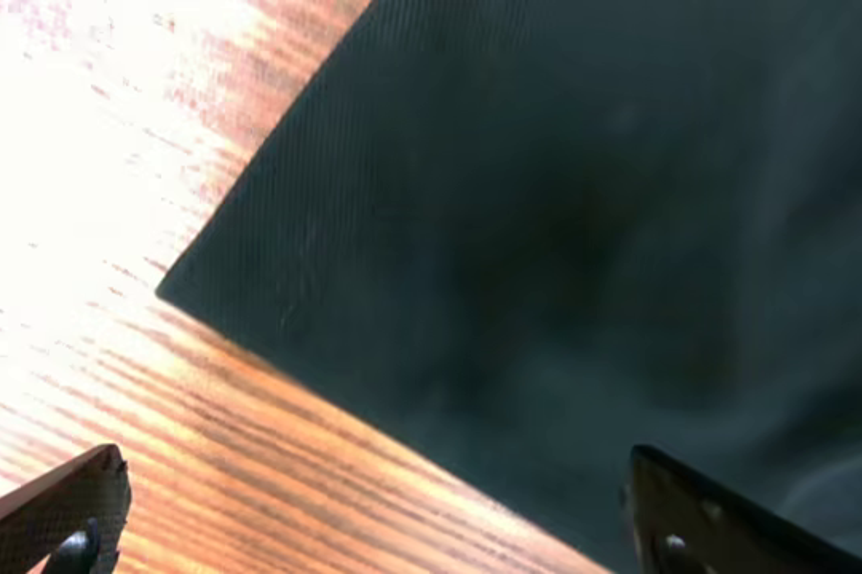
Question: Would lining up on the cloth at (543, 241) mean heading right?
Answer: Yes.

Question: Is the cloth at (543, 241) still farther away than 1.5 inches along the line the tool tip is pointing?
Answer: No.

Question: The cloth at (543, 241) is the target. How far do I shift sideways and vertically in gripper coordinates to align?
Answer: Right by 1.3 inches, then up by 1.4 inches.

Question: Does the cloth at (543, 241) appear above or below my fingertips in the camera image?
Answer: Above.

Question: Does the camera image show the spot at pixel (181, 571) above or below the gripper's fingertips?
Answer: Below.

